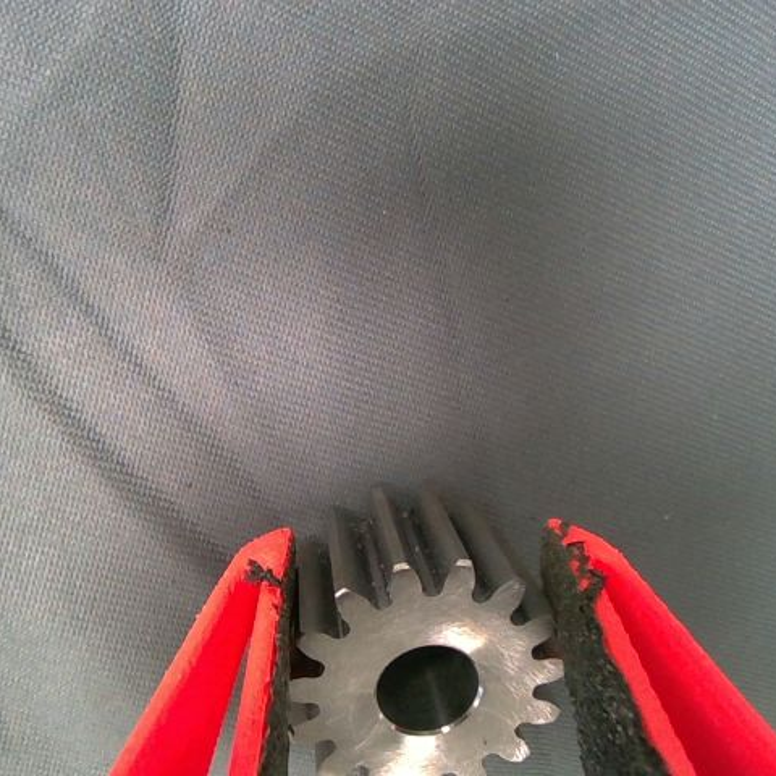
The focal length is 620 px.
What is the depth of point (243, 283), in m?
0.097
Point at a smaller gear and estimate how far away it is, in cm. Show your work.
Position in the image: (417, 655)
Edge pixels: (301, 632), (552, 632)
Span in the image = 552 - 301 = 251 px
True span ≈ 3.4 cm
Depth = focal length * true span / span in the image = 620 * 3.4 / 251 = 8.4 cm
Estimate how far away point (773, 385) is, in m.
0.115
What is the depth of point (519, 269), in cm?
10.3
